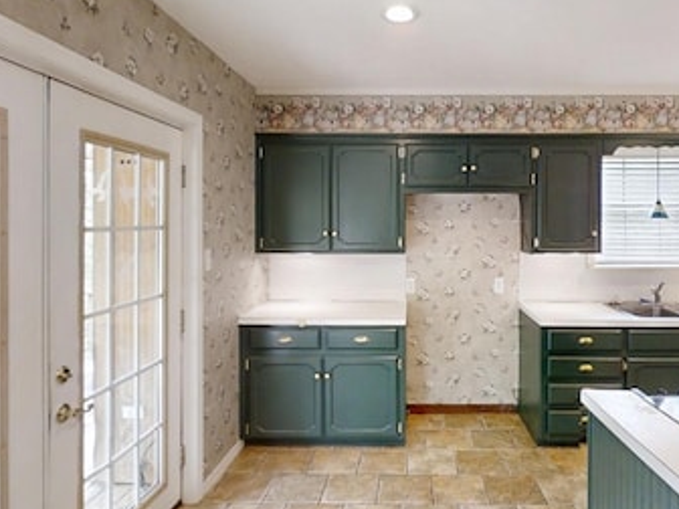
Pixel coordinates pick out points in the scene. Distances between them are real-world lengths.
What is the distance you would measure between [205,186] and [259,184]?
103 centimetres

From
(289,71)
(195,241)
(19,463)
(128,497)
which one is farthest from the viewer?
(289,71)

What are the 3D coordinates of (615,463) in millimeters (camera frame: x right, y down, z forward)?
(910, 689, 1761)

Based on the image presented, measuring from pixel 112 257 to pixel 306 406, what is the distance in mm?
1856

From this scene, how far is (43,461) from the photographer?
2083 millimetres

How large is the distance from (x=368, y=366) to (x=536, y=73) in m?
2.22

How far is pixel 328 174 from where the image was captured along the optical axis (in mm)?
4242

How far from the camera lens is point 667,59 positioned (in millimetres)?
3224

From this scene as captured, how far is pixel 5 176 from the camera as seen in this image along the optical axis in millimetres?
1926

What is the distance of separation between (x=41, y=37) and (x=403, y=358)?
2.68 m

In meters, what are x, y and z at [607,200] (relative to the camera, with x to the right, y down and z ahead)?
(2.10, -0.42, 4.27)

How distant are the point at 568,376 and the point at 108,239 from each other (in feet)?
9.46

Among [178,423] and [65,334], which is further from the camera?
[178,423]

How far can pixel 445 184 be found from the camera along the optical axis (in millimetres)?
4127

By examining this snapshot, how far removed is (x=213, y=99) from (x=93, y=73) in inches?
48.7

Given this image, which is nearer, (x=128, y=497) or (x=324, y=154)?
(x=128, y=497)

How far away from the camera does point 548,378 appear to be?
3.70m

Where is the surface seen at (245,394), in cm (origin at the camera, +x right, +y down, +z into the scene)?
(-61, 95, 395)

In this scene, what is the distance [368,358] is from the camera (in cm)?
383

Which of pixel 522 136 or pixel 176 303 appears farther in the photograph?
pixel 522 136

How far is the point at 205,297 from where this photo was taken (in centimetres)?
330

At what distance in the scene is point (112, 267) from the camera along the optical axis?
8.29 feet

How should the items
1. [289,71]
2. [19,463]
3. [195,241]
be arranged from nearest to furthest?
1. [19,463]
2. [195,241]
3. [289,71]
